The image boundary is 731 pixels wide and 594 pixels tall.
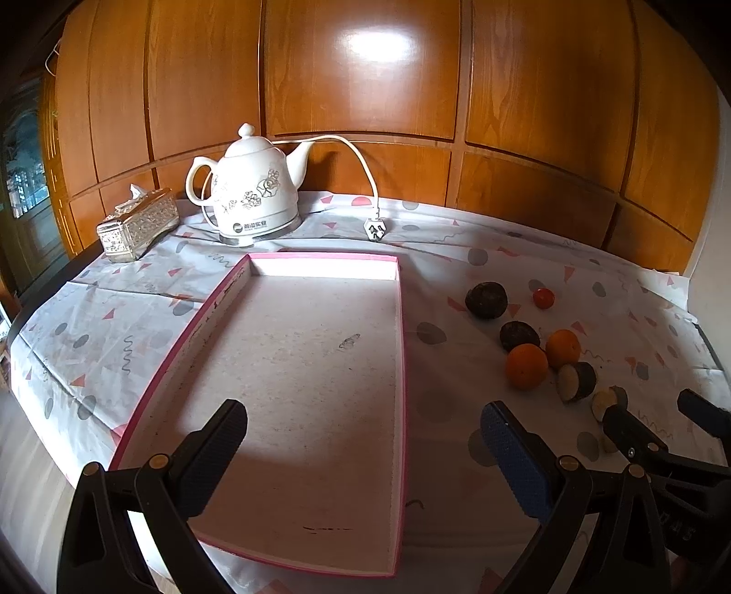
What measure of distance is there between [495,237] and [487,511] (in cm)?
43.9

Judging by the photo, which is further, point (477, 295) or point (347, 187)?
point (347, 187)

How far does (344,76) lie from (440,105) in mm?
179

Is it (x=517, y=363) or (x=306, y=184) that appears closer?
(x=517, y=363)

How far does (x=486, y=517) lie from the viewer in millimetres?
131

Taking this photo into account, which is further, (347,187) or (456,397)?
(347,187)

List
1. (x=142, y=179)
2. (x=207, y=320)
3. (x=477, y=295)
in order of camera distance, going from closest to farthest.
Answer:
(x=207, y=320)
(x=477, y=295)
(x=142, y=179)

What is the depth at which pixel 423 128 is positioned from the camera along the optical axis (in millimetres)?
410

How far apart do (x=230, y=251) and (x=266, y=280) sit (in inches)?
4.72

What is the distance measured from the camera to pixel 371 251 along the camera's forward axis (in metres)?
0.361

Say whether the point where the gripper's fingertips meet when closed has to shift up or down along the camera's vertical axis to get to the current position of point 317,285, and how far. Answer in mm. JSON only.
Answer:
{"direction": "up", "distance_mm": 71}

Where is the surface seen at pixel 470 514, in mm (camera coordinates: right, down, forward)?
(67, 122, 134)

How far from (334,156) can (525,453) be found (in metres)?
0.546

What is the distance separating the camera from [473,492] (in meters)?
0.146

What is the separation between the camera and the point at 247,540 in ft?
0.380

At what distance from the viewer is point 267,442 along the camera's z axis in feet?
0.556

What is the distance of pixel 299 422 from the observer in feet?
0.603

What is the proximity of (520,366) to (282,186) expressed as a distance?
39.9cm

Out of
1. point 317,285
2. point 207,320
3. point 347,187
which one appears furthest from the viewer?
point 347,187

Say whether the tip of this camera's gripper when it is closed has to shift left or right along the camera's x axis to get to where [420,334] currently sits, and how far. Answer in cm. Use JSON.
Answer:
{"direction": "right", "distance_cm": 5.3}

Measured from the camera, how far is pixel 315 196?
19.81 inches

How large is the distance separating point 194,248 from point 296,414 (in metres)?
0.367

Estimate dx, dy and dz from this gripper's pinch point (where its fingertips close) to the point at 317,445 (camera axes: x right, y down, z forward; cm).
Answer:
(-3.0, 4.9, 4.1)

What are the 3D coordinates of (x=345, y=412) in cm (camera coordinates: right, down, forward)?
(-1.3, 6.7, 19.2)

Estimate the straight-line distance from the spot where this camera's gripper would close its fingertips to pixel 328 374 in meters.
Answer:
0.093

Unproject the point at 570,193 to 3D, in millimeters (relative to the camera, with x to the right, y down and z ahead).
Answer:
(414, -250, 405)

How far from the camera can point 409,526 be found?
0.430 ft
